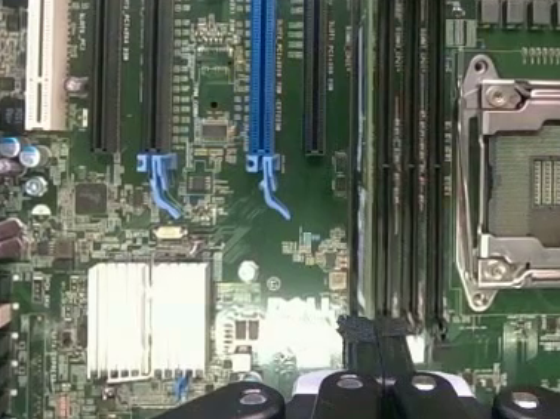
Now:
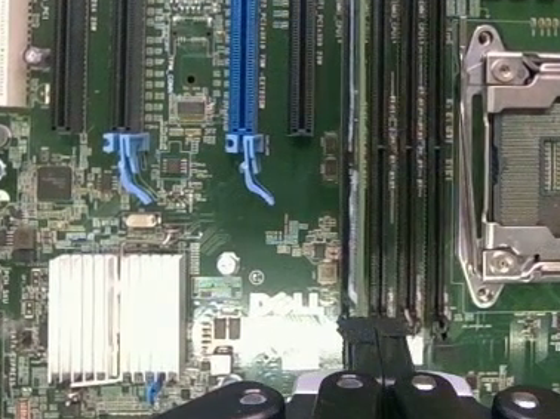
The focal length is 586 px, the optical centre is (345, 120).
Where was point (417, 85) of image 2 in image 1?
[418, 109]
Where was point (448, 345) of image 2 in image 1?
[446, 345]
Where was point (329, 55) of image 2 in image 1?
[339, 82]
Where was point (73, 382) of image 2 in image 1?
[109, 378]
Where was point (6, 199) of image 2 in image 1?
[47, 213]
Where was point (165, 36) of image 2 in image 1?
[190, 65]
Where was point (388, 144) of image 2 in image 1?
[393, 163]
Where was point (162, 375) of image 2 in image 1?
[189, 372]
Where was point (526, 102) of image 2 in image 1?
[518, 125]
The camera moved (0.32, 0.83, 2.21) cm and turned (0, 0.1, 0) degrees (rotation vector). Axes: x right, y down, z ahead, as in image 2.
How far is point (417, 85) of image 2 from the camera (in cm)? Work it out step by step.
Same point in image 1: (418, 109)
Lens distortion: small
Corrected for the turn = (418, 109) rotated by (0, -0.1, 0) degrees = (417, 109)
Parallax in y = 109 − 85 = 24 px
Pixels from centre = 109 − 120 = -11 px
Depth = (focal length × move down − pixels from centre × move ahead) ÷ parallax = (586 × 0.83 − (-11) × 2.21) ÷ 24 = (486.38 − (-24.31)) ÷ 24 = 510.69 ÷ 24 = 21.3 cm
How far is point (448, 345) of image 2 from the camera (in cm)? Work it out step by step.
Same point in image 1: (446, 345)
Lens distortion: small
Corrected for the turn = (446, 345) rotated by (0, -0.1, 0) degrees = (445, 345)
Parallax in x = 445 − 448 = -3 px, too small to triangulate
Estimated depth ≈ 21.1 cm
